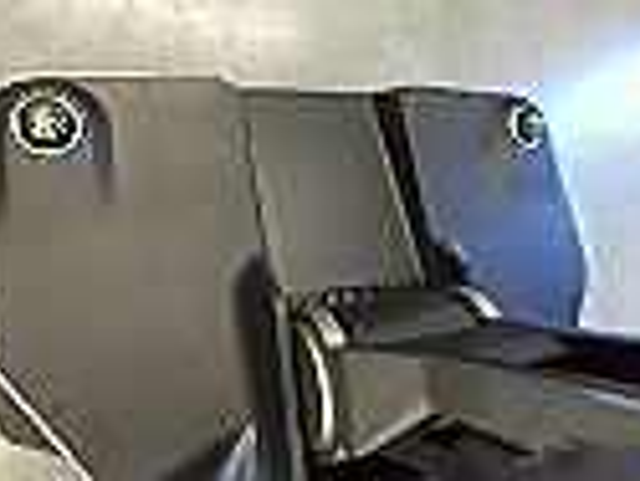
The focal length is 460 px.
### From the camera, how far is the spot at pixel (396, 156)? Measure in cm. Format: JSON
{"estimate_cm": 55.5}

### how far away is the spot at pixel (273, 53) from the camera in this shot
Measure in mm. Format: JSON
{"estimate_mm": 806}

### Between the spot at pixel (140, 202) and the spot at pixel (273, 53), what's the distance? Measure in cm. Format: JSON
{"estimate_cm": 49.5}

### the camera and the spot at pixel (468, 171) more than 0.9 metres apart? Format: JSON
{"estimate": false}

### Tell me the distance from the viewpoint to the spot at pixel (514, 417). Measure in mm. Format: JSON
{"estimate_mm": 261}

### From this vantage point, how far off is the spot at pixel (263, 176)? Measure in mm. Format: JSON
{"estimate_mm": 502}

